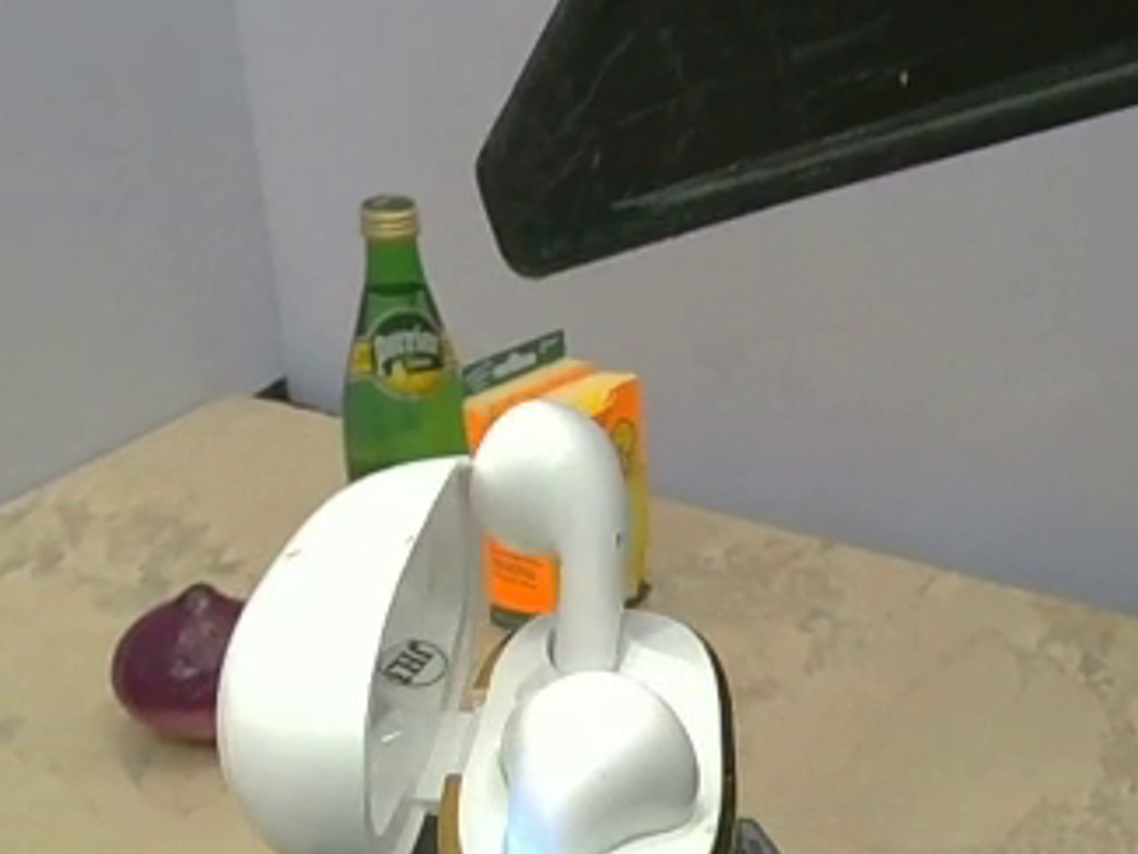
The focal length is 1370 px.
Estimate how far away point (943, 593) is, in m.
0.710
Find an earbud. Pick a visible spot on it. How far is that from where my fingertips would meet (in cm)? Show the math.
Where the fingertips would meet: pixel (594, 849), depth ≈ 14.8 cm
Earbud: pixel (544, 470), depth ≈ 12.1 cm
Forward = object depth - fingertip depth = 12.1 - 14.8 = -2.7 cm
Right of the fingertips ≈ -0.3 cm
Down from the fingertips ≈ -3.8 cm
Total distance = sqrt(forward^2 + right^2 + down^2) = sqrt((-2.7)^2 + (-0.3)^2 + (-3.8)^2) = 4.7 cm
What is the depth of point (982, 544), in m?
0.767
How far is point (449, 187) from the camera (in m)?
0.829
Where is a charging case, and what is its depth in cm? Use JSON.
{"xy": [362, 719], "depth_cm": 9.2}
